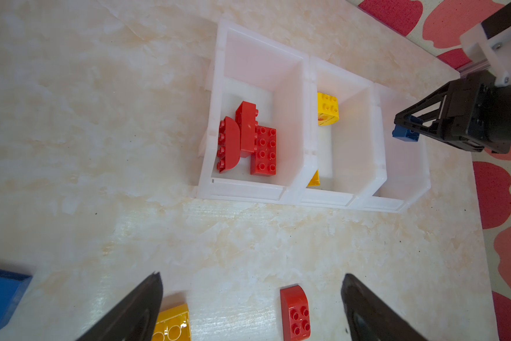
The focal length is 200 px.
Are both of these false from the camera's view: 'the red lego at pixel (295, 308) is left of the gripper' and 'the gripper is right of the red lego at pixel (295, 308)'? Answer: Yes.
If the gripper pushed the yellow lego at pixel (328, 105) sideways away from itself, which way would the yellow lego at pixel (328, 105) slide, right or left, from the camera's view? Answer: Right.
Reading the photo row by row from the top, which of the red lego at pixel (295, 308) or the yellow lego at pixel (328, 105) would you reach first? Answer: The yellow lego.
